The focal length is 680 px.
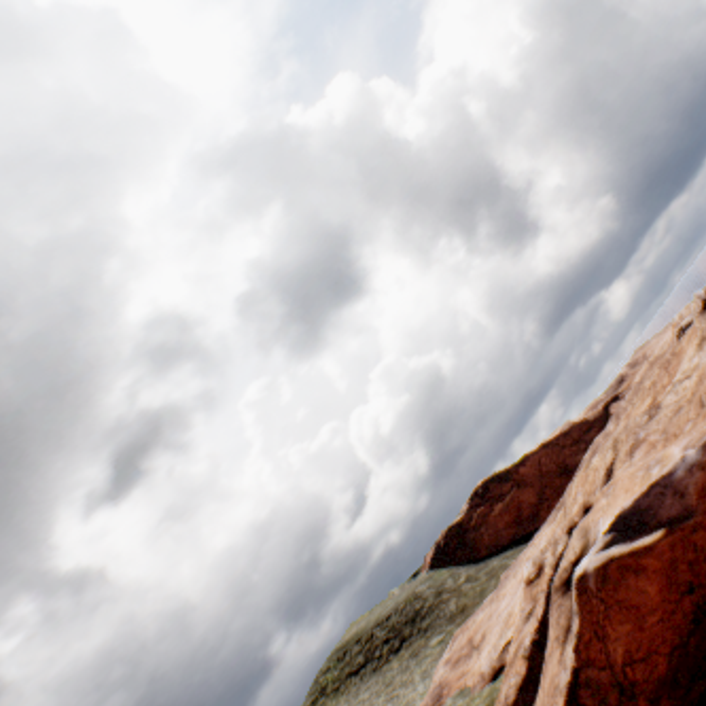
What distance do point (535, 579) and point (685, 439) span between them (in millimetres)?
14664

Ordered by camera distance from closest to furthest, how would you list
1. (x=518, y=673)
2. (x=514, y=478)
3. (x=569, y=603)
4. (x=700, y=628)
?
(x=700, y=628) < (x=569, y=603) < (x=518, y=673) < (x=514, y=478)

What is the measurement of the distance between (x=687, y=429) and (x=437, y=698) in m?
22.5

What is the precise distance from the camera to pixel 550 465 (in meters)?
72.6

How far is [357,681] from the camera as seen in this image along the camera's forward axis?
207ft

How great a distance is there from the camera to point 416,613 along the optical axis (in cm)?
6372

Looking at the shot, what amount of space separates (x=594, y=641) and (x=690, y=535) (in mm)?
5003

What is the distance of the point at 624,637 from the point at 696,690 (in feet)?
10.8

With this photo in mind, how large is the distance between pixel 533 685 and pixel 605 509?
9955 mm

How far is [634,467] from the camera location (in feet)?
100

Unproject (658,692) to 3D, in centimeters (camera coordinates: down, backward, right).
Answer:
(1120, -2474, 1056)

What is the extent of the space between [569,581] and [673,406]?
12.7 metres

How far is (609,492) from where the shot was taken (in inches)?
1176

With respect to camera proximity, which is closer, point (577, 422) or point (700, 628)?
point (700, 628)

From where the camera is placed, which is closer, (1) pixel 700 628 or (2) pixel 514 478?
(1) pixel 700 628

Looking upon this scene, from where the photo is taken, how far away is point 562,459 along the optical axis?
73086 millimetres

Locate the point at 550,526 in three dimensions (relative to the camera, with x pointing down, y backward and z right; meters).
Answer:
(11.89, -50.44, 14.40)

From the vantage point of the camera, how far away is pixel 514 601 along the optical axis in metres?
44.4

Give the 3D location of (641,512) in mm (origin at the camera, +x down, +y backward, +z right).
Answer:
(5841, -26551, 11165)

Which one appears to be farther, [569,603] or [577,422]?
[577,422]

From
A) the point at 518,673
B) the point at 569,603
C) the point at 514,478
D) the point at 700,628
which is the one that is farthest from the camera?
the point at 514,478

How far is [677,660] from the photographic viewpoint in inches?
984

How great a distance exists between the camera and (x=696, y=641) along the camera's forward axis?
25256 mm
